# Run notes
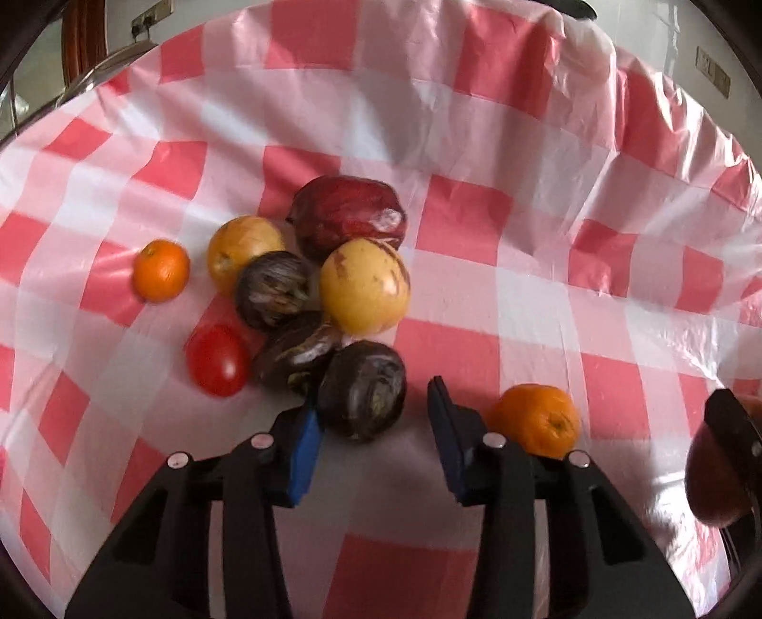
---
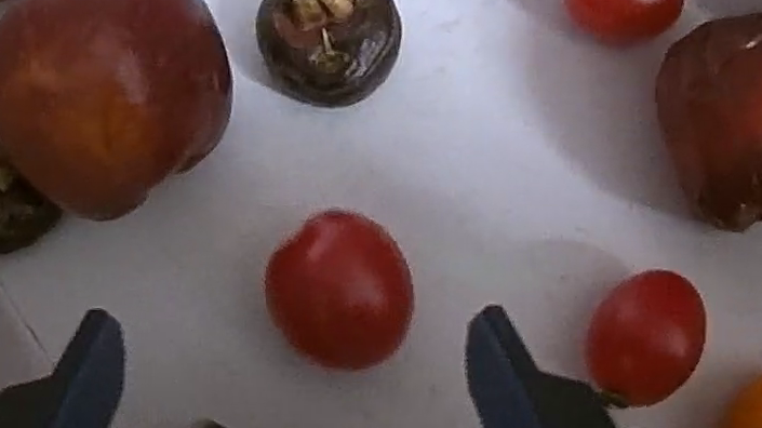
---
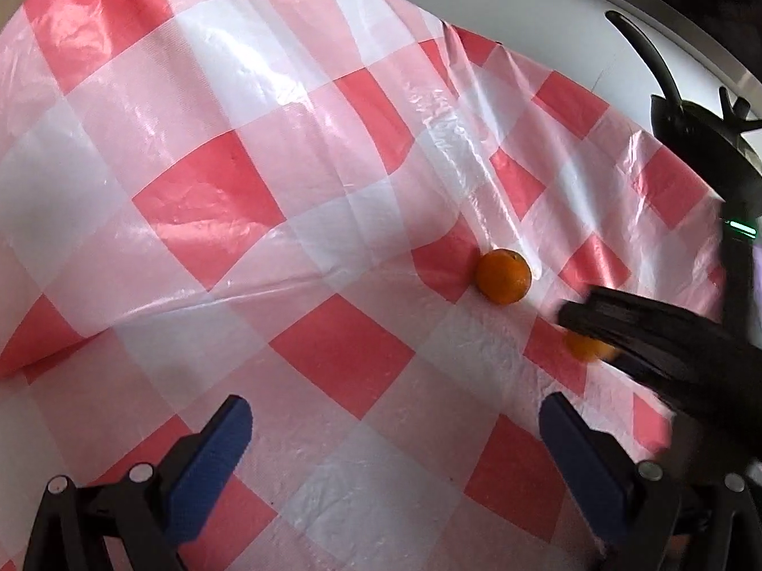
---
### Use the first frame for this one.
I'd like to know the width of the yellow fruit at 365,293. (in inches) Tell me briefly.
Something like 1.6 in.

